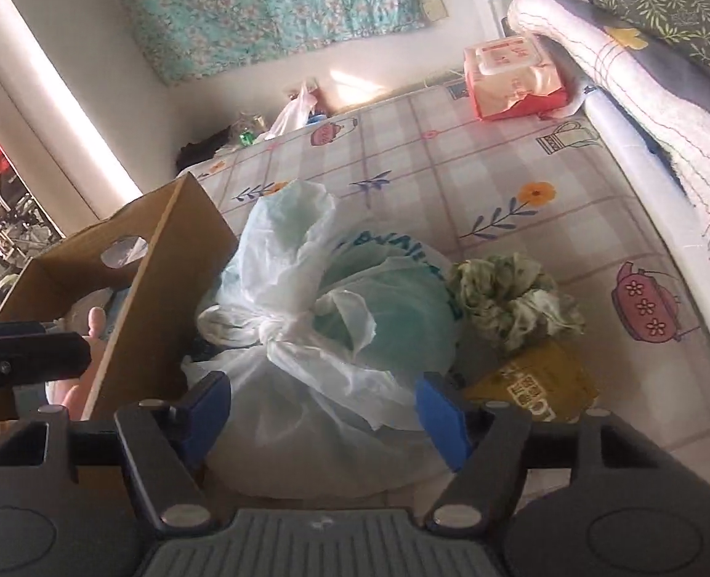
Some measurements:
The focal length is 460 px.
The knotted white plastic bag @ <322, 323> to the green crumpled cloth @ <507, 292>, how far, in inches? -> Best guess: 4.7 inches.
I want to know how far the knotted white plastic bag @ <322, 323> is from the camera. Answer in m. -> It's roughly 0.267 metres from the lens.
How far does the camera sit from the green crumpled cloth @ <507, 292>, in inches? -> The depth is 11.3 inches.
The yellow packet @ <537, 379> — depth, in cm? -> Depth: 24.2 centimetres.
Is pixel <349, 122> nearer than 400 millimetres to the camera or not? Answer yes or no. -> no
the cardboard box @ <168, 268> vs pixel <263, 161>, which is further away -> Pixel <263, 161>.
